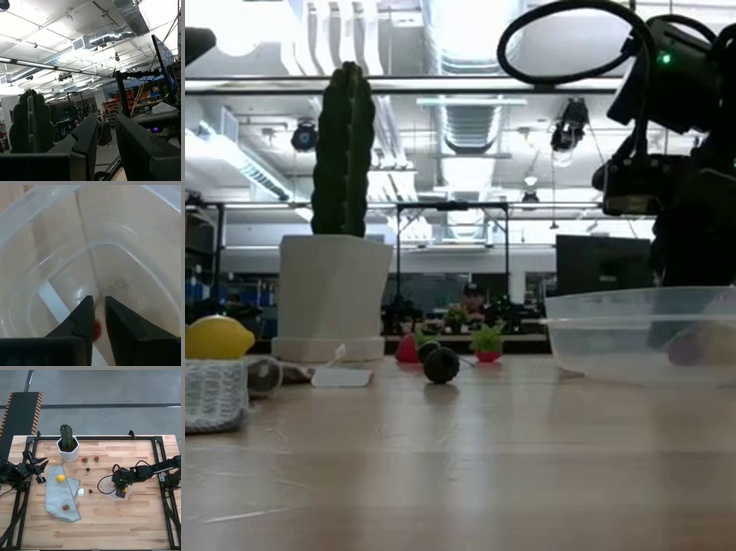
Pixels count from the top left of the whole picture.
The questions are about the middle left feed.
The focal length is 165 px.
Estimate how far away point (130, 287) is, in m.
0.133
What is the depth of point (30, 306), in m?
0.139
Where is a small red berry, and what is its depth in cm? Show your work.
Position in the image: (98, 328)
Edge pixels: (97, 340), (97, 320)
Apparent span = 340 - 320 = 20 px
Real span ≈ 1.5 cm
Distance = focal length · real span / apparent span = 165 · 1.5 / 20 = 12.4 cm
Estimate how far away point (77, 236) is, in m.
0.142
